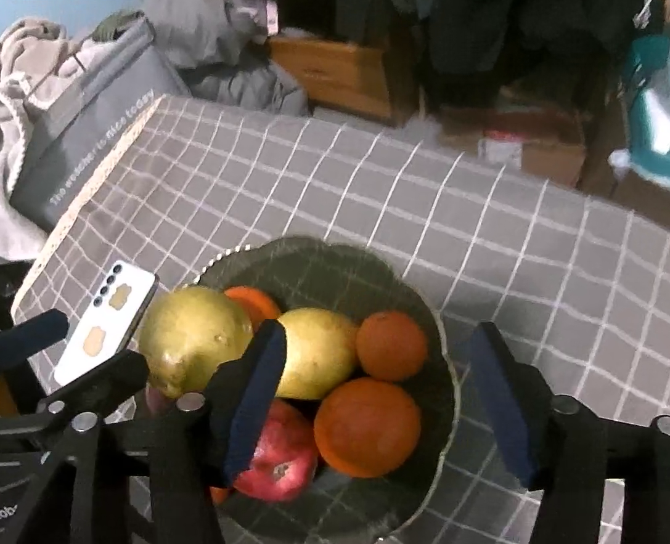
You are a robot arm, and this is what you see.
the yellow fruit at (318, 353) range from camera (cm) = 23.2
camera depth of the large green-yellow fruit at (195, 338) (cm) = 19.4
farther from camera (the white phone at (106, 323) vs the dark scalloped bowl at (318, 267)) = white phone
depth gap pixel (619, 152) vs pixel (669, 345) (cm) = 13.8
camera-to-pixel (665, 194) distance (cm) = 31.5
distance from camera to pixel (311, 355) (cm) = 23.0
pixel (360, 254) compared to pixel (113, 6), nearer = pixel (360, 254)
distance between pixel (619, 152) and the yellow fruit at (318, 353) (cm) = 40.5
